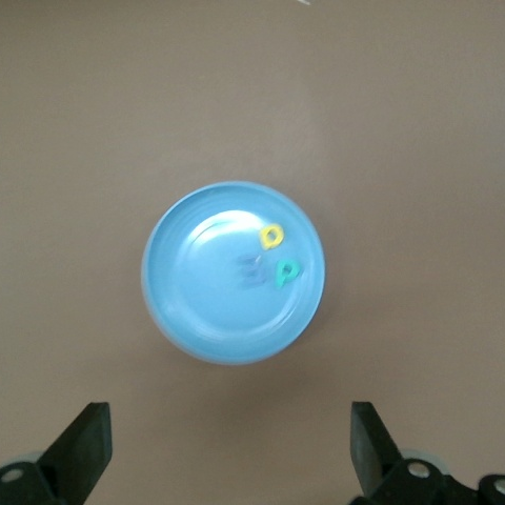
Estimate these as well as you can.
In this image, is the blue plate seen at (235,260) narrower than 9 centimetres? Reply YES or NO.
NO
